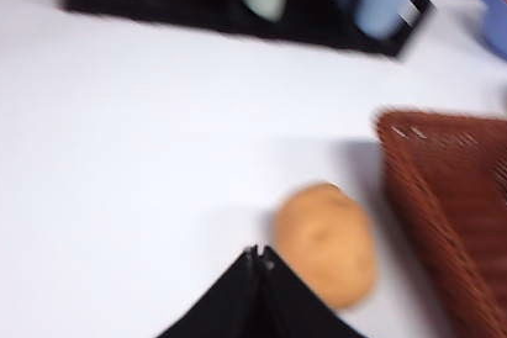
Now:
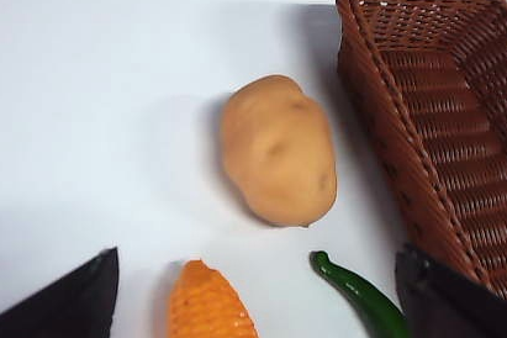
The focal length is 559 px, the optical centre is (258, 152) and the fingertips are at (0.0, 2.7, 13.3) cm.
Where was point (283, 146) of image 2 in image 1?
[325, 233]
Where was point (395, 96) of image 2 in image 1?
[433, 207]
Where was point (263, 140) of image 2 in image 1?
[308, 229]
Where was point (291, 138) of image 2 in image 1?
[332, 227]
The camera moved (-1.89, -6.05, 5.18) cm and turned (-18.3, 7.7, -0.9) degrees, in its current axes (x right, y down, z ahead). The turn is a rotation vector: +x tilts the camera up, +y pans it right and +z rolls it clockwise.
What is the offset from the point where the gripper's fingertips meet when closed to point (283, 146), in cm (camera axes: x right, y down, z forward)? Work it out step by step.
In image 1: (325, 233)
Lens distortion: small
Corrected for the turn = (325, 233) rotated by (18.3, -7.7, 0.9) degrees = (249, 53)
Parallax in y = 53 - 146 = -93 px
Pixels from centre = 53 - 152 = -99 px
Depth = (focal length * move down - pixels from centre * move ahead) / parallax = (559 * (-6.05) - (-99) * 5.18) / (-93) = (-3381.95 - (-512.82)) / (-93) = -2869.13 / (-93) = 30.9 cm
Right of the camera = (x - centre x) * depth / focal length = (283 - 258) * 30.9 / 559 = 1.4 cm
Down from the camera = (y - centre y) * depth / focal length = (146 - 152) * 30.9 / 559 = -0.3 cm
Offset = (right, down, depth) - fingertips = (1.4, -0.3, 30.9) - (0.0, 2.7, 13.3) = (1.4, -3.0, 17.6) cm
Is that point where the fingertips would close? no
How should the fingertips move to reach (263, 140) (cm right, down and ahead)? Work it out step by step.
In image 1: (308, 229)
Lens distortion: small
Corrected for the turn = (308, 229) rotated by (18.3, -7.7, 0.9) degrees = (232, 49)
Parallax in y = 49 - 140 = -91 px
Pixels from centre = 49 - 152 = -103 px
Depth = (focal length * move down - pixels from centre * move ahead) / parallax = (559 * (-6.05) - (-103) * 5.18) / (-91) = (-3381.95 - (-533.54)) / (-91) = -2848.41 / (-91) = 31.3 cm
Right of the camera = (x - centre x) * depth / focal length = (263 - 258) * 31.3 / 559 = 0.3 cm
Down from the camera = (y - centre y) * depth / focal length = (140 - 152) * 31.3 / 559 = -0.7 cm
Offset = (right, down, depth) - fingertips = (0.3, -0.7, 31.3) - (0.0, 2.7, 13.3) = (0.3, -3.4, 18.0) cm
Is that point where the fingertips would close? no
